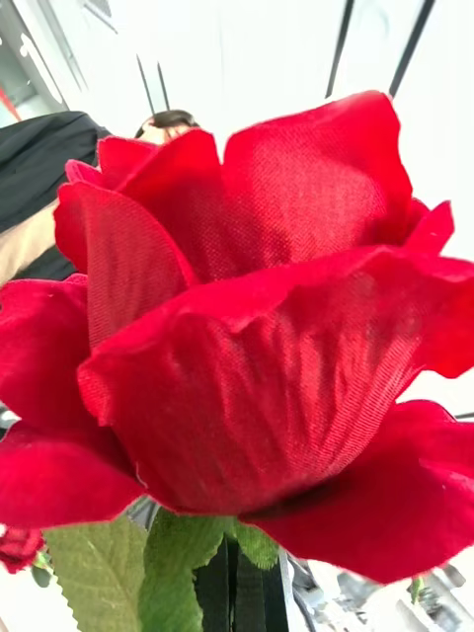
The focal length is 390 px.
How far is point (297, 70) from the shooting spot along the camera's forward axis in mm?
1913

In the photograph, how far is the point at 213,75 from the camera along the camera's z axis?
7.599ft

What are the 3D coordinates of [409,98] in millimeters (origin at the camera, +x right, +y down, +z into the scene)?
(740, -926, 1625)

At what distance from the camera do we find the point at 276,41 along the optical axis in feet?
6.170

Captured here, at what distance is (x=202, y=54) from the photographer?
2.264 meters

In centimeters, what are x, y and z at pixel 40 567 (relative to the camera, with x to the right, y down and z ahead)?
(-33.5, 43.5, 66.2)

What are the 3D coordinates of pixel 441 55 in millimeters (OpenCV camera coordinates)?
(781, -985, 1445)

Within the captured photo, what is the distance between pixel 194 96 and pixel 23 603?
272.8 centimetres

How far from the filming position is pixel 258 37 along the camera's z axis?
6.351 feet

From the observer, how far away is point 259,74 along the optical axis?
2090 millimetres

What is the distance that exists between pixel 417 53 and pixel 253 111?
1022 millimetres

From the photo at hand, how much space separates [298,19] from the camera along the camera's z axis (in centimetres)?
173.2

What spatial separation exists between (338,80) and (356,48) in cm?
16.8

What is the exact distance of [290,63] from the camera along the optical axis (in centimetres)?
191.4

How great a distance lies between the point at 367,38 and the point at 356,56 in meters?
0.087

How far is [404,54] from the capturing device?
153.1cm
